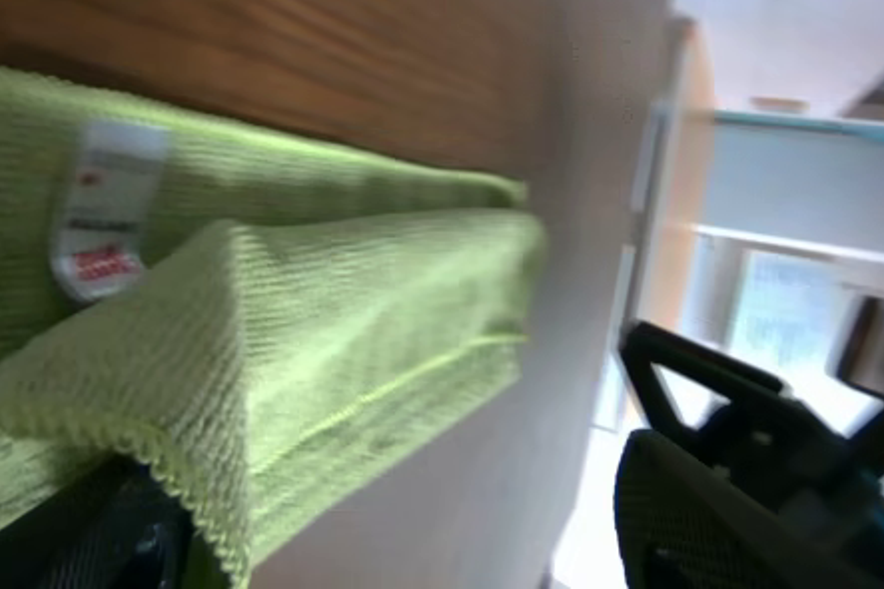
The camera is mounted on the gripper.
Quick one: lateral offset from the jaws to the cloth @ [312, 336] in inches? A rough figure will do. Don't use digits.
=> Left: one inch.
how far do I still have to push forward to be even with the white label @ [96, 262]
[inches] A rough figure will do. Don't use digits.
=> Two inches.
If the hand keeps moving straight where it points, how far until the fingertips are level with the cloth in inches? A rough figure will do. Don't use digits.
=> Three inches.
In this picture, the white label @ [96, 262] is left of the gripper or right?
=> Left.
